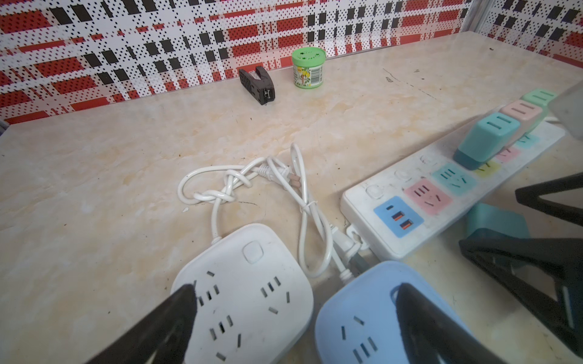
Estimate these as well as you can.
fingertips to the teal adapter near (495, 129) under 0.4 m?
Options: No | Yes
Yes
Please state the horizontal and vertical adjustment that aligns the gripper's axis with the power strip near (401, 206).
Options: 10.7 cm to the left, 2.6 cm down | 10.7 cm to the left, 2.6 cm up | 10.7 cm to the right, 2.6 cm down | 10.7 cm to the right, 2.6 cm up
10.7 cm to the right, 2.6 cm down
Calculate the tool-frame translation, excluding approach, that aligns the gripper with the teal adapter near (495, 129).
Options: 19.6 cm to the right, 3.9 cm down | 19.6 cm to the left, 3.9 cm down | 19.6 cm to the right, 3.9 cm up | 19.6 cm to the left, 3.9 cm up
19.6 cm to the right, 3.9 cm up
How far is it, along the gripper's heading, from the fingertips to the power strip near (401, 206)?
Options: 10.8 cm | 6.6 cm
10.8 cm
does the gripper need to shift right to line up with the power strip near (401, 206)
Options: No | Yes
Yes
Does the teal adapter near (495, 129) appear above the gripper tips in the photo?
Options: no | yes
yes
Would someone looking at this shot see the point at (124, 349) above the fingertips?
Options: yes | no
no
